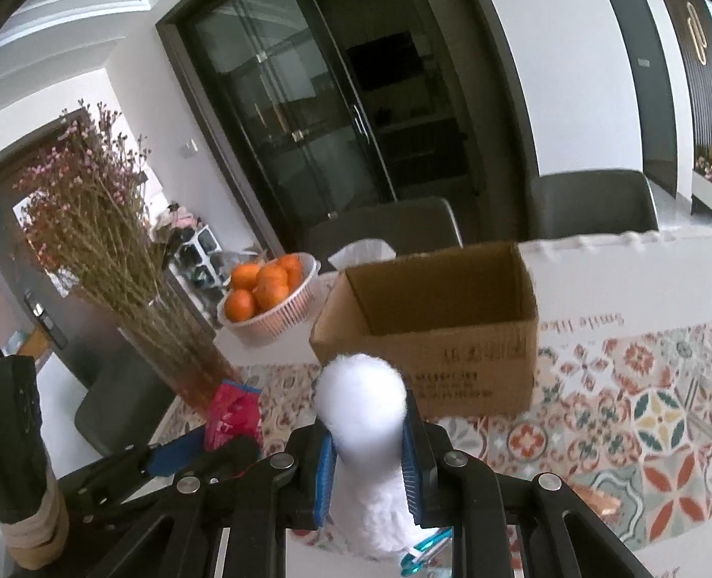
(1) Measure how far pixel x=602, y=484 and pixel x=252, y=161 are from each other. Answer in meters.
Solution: Estimated: 1.91 meters.
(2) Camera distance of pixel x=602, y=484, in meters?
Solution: It's roughly 0.20 meters from the lens.
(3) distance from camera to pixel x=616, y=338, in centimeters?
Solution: Roughly 33 centimeters from the viewpoint.
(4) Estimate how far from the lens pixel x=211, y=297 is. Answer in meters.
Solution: Depth: 1.96 meters.
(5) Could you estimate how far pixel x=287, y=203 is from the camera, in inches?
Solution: Approximately 70 inches.
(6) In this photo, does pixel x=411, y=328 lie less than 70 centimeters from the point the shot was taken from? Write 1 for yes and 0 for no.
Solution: 1
